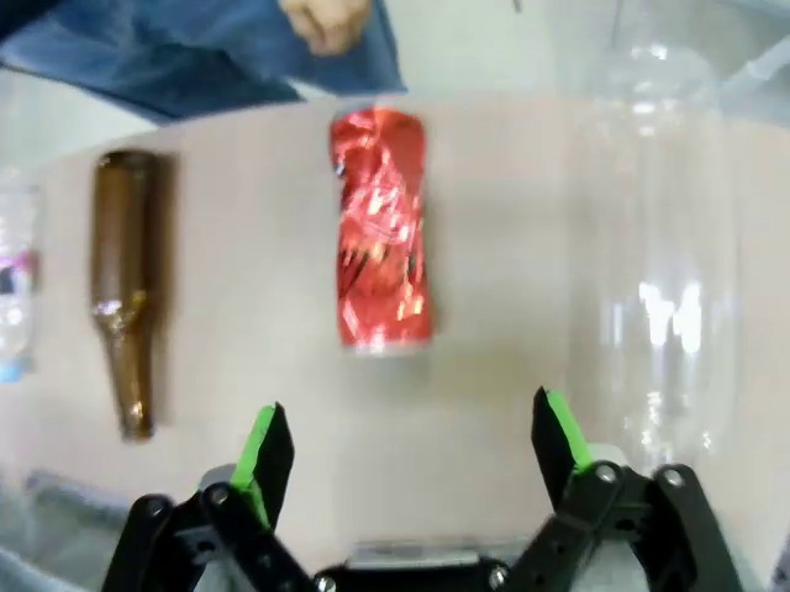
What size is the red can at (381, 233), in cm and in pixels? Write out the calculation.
Physical span ≈ 12.4 cm
Opposite edges: (376, 107), (386, 351)
Apparent span = sqrt((386 - 376)^2 + (351 - 107)^2) = 244 px
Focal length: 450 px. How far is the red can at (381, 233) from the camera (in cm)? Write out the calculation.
Depth = focal length * physical span / apparent span = 450 * 12.4 / 244 = 22.9 cm
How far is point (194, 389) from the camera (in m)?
0.295
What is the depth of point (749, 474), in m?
0.235
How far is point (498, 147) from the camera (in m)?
0.254
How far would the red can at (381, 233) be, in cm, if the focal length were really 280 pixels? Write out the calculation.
Depth = focal length * physical span / apparent span = 280 * 12.4 / 244 = 14.2 cm
